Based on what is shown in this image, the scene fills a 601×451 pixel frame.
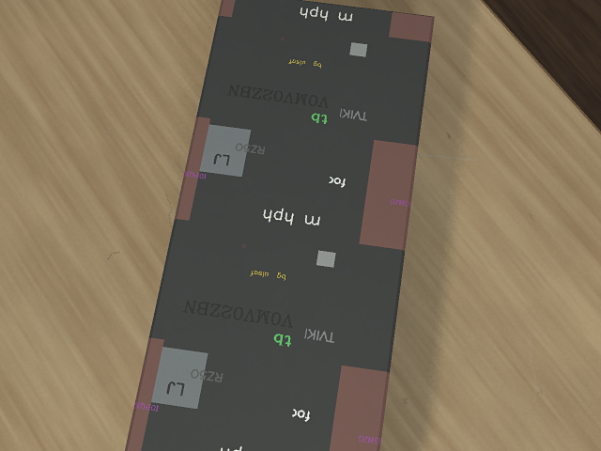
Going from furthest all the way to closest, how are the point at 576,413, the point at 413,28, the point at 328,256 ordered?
the point at 576,413 → the point at 413,28 → the point at 328,256

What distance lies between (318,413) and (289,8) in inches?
4.75

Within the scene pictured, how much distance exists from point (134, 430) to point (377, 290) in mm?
71

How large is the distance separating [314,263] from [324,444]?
0.048m

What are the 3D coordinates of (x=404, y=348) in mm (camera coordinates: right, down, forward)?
(35, 42, 402)

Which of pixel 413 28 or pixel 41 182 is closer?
pixel 413 28

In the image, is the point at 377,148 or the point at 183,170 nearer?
the point at 377,148

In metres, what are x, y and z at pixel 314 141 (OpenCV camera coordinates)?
(0.004, -0.023, 0.327)

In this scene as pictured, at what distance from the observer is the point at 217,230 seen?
317 mm

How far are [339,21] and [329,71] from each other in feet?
0.057

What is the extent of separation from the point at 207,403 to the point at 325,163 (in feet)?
0.242

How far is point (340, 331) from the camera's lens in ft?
1.000

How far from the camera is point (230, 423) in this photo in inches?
11.62

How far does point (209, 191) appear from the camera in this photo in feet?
1.054

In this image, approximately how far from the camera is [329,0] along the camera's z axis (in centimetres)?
46.0

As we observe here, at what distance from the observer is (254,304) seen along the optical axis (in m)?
0.308

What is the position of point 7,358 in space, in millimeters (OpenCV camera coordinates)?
(-99, 45, 402)

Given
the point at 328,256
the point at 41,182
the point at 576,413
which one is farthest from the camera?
the point at 41,182

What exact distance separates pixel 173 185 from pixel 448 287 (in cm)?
10.5

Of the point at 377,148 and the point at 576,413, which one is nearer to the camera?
the point at 377,148

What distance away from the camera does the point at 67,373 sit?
0.399 m

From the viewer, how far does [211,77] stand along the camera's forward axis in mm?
336

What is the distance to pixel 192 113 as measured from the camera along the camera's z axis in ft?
1.444
